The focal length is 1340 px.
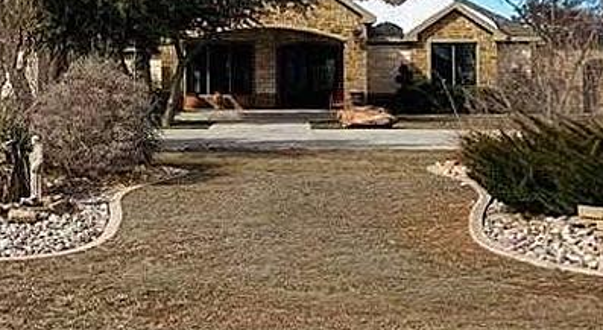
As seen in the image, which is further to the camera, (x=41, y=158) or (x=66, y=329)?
(x=41, y=158)

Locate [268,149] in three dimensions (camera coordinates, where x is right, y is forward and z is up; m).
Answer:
(-0.60, 24.12, 0.27)

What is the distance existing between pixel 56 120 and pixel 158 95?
595cm

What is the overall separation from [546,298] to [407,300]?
109cm

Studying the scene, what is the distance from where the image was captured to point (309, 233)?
13.4 meters

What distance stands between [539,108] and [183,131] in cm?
1185

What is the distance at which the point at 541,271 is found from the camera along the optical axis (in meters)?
11.6

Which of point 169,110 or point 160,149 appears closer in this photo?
point 160,149

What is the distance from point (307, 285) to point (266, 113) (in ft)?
99.4

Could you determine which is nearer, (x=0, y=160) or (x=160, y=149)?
(x=0, y=160)

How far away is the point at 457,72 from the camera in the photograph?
43506 mm

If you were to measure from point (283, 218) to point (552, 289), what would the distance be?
4.05m

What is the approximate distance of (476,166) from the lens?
583 inches

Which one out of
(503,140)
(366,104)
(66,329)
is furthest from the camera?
(366,104)

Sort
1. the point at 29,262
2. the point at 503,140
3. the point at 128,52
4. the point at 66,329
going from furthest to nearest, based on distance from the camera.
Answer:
the point at 128,52
the point at 503,140
the point at 29,262
the point at 66,329

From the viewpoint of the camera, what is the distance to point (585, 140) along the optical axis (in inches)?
533

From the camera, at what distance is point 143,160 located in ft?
59.9

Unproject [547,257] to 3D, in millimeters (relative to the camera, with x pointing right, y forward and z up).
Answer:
(2204, 12301, -826)

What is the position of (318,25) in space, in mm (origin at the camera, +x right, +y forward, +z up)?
(526, 42198, 4408)

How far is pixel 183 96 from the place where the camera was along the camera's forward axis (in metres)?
40.6

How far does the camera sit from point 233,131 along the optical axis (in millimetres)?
30584

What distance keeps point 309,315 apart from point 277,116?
96.7ft

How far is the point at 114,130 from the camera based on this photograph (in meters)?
17.2
